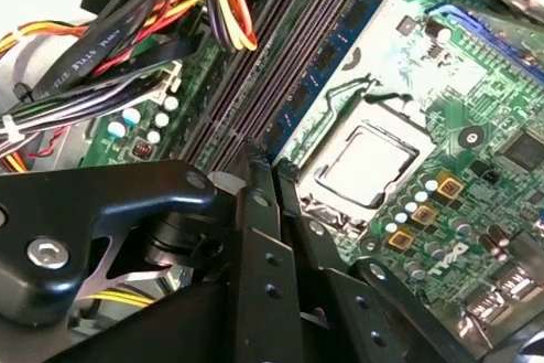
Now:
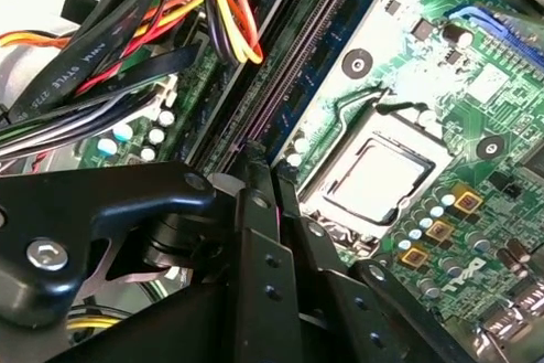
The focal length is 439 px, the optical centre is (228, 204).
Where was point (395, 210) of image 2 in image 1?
[382, 194]
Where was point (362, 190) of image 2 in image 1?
[352, 174]
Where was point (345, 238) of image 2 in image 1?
[336, 221]
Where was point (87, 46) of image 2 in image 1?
[104, 33]
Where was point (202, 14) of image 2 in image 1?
[204, 9]
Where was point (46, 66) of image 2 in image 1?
[67, 50]
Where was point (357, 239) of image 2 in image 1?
[347, 222]
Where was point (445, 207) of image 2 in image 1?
[429, 193]
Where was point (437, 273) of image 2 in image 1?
[423, 256]
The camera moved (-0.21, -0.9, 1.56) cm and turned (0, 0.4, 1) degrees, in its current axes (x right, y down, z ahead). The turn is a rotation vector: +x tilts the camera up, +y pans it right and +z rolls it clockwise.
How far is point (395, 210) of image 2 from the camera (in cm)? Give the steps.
In image 1: (382, 194)
Lens distortion: small
Corrected for the turn = (382, 194) rotated by (0, -0.4, -1) degrees = (378, 191)
Parallax in y = 191 − 210 = -19 px
Pixels from centre = 191 − 204 = -13 px
Depth = (focal length × move down − pixels from centre × move ahead) / parallax = (439 × (-0.9) − (-13) × 1.56) / (-19) = (-395.1 − (-20.28)) / (-19) = -374.82 / (-19) = 19.7 cm
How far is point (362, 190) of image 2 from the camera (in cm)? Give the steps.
In image 1: (352, 174)
Lens distortion: small
Corrected for the turn = (352, 174) rotated by (0, -0.4, -1) degrees = (348, 172)
Parallax in y = 172 − 190 = -18 px
Pixels from centre = 172 − 204 = -32 px
Depth = (focal length × move down − pixels from centre × move ahead) / parallax = (439 × (-0.9) − (-32) × 1.56) / (-18) = (-395.1 − (-49.92)) / (-18) = -345.18 / (-18) = 19.2 cm
